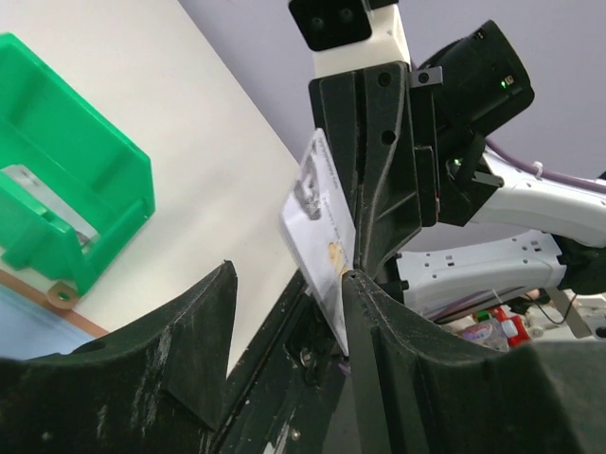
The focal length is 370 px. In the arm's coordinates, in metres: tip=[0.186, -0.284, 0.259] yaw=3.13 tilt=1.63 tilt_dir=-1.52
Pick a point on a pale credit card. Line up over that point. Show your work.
Pale credit card: pixel (318, 229)
Spot straight below the gripper: (289, 278)
Error right in the picture ~ -0.009 m, after correcting for the viewing angle (in raw pixels, the point is right of the landing spot)
Error up in the picture ~ 0.005 m
Picture right, in the arm's axes = (cos(yaw), sin(yaw)) = (cos(3.13), sin(3.13)) = (-1.000, 0.012)
Picture up, in the arm's axes = (-sin(yaw), cos(yaw)) = (-0.012, -1.000)
Move = error right * picture right + error up * picture up = -0.009 * (-1.000, 0.012) + 0.005 * (-0.012, -1.000) = (0.009, -0.005) m
Goal = tip + move = (0.186, -0.284) + (0.009, -0.005) = (0.195, -0.289) m
Distance to move = sqrt(0.009**2 + (-0.005)**2) = 0.010 m
Lined up already (within 0.02 m)? 0.010 < 0.02, so yes
